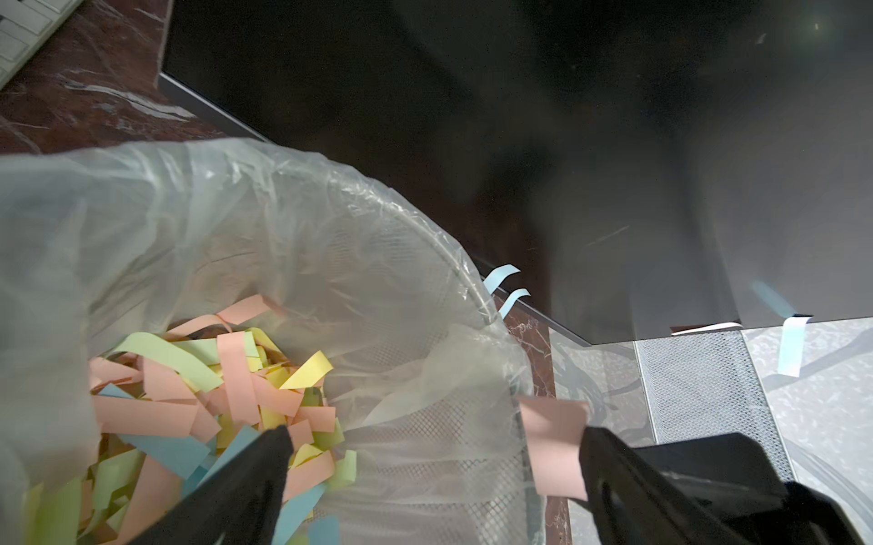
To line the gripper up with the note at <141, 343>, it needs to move 186 mm left.
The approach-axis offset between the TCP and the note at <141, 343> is 91 mm.
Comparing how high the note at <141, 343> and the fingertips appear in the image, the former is higher.
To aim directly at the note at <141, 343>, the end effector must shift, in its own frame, down.
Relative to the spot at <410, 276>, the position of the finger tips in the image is lower.
